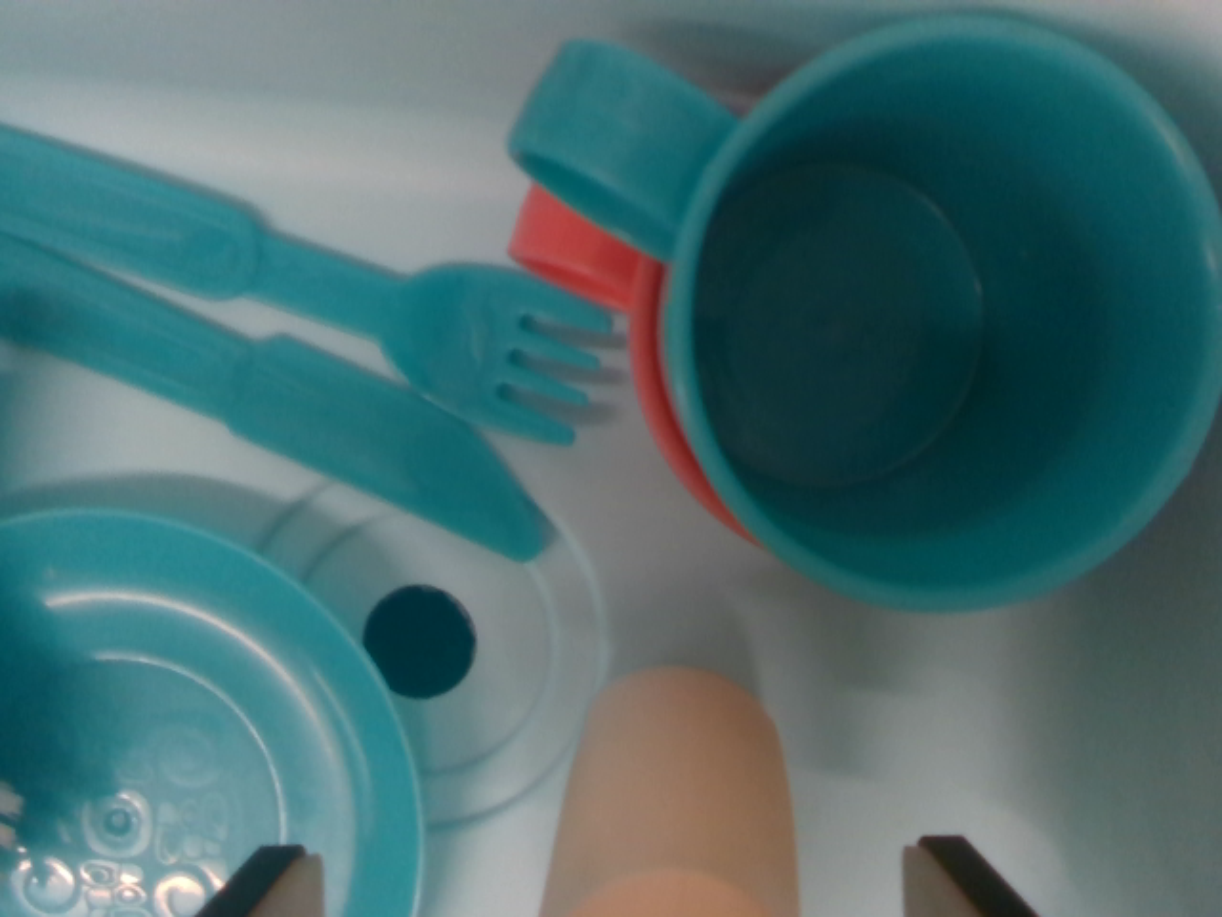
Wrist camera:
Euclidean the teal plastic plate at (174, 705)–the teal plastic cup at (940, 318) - 12.8 centimeters
